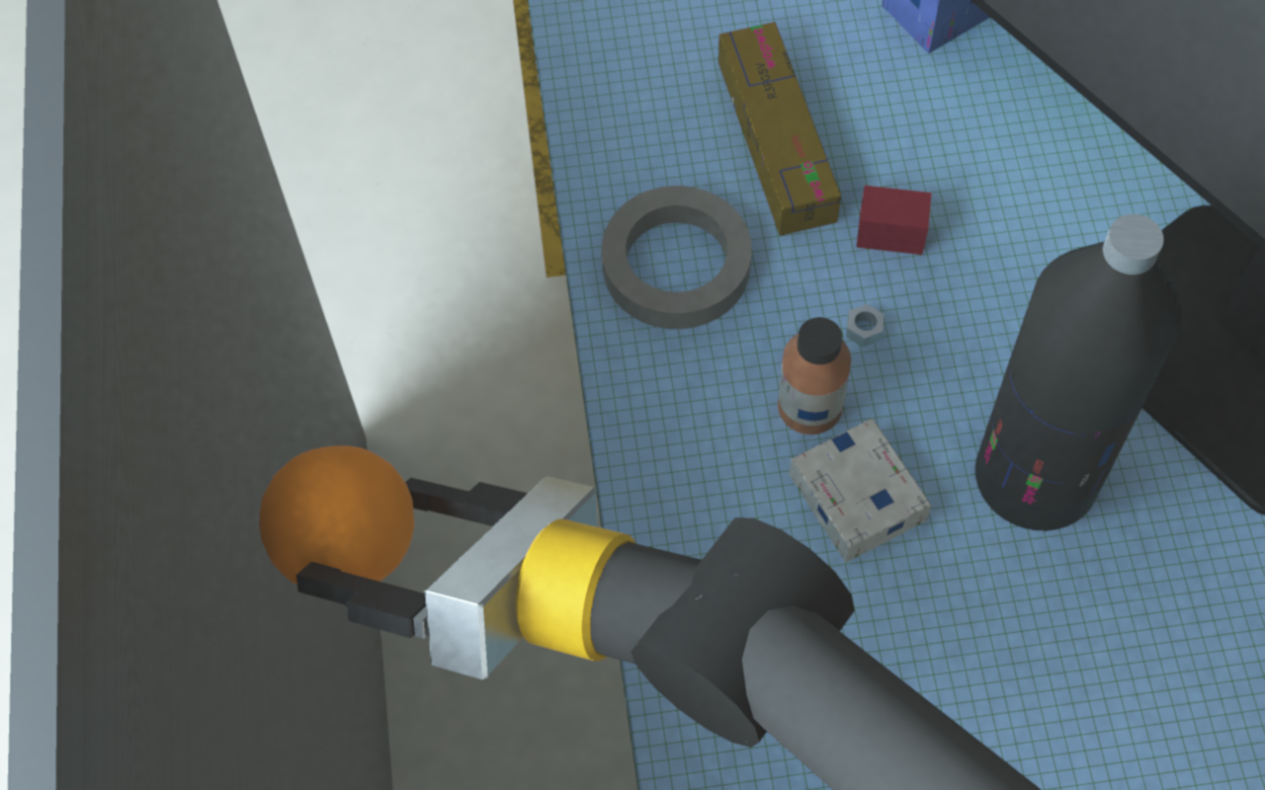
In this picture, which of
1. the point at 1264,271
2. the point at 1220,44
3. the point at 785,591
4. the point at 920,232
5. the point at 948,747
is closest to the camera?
the point at 948,747

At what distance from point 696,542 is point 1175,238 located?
43.6cm

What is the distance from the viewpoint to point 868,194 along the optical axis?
135.5 centimetres

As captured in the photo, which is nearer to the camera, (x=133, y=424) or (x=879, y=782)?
(x=879, y=782)

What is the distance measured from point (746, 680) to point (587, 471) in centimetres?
129.2

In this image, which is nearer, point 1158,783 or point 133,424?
point 133,424

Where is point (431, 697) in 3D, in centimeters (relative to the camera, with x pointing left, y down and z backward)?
(22.3, 33.6, -201.7)

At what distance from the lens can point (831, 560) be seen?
1.259 metres

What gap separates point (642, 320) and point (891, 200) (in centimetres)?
20.6

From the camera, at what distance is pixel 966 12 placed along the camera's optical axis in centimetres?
144.3

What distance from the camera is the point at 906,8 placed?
1451 millimetres

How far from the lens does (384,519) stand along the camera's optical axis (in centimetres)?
96.5

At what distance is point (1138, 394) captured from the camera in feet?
3.602

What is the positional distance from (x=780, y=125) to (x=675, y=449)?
27.1cm

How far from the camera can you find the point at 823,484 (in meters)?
1.255

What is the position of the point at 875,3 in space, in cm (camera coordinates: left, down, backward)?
(-19.8, -32.1, -148.6)

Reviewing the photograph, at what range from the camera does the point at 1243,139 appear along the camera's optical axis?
3.831ft
